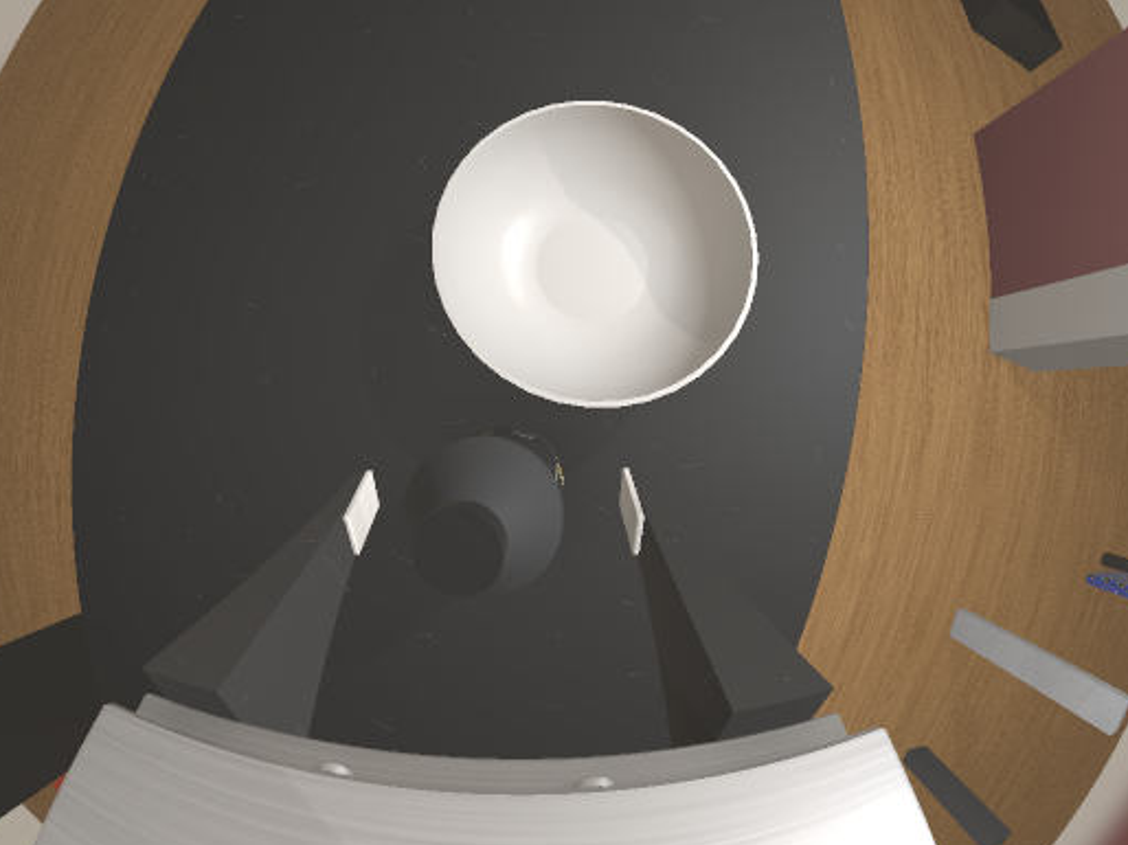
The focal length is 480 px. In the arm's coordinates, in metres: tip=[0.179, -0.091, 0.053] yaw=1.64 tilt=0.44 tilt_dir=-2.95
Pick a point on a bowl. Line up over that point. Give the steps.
Bowl: pixel (595, 253)
Where the gripper would land: (516, 462)
Offset right in the picture ≈ 0.041 m
Offset up in the picture ≈ 0.115 m
Picture right, in the arm's axes = (cos(yaw), sin(yaw)) = (cos(1.64), sin(1.64)) = (-0.069, 0.998)
Picture up, in the arm's axes = (-sin(yaw), cos(yaw)) = (-0.998, -0.069)
Move = offset right × picture right + offset up × picture up = 0.041 × (-0.069, 0.998) + 0.115 × (-0.998, -0.069) = (-0.118, 0.033) m
Goal = tip + move = (0.179, -0.091) + (-0.118, 0.033) = (0.061, -0.058) m
Distance to move = √((-0.118)² + 0.033²) = 0.123 m
Lined up already (within 0.02 m)? 0.123 ≥ 0.02, so no
